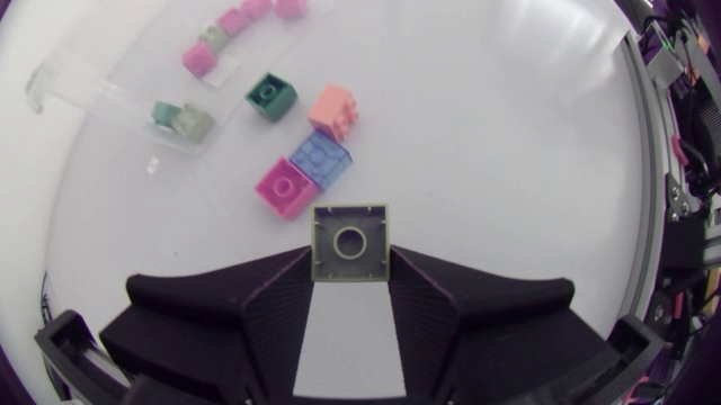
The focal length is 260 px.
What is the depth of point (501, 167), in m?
0.169
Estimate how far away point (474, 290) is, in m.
0.048
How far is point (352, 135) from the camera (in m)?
0.194
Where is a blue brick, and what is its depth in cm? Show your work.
Location: (321, 159)
Edges: (303, 142), (340, 175)
Size in the image = √((340 − 303)² + (175 − 142)²) = 50 px
Actual size ≈ 3.5 cm
Depth = focal length × actual size / size in the image = 260 × 3.5 / 50 = 18.2 cm
